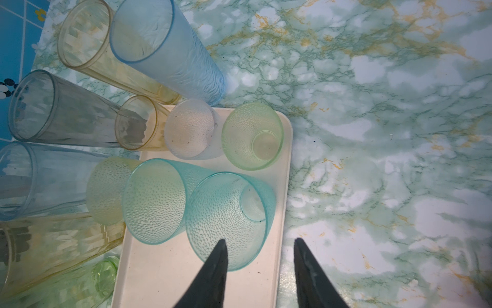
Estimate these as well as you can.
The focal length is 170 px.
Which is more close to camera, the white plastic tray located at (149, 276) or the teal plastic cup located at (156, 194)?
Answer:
teal plastic cup
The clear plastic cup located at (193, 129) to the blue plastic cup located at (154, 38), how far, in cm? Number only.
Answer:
13.0
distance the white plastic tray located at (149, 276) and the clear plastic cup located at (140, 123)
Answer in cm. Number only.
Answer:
24.1
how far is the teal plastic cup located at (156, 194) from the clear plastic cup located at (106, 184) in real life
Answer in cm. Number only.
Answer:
9.3
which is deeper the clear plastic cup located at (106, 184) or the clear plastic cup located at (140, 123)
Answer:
clear plastic cup located at (140, 123)
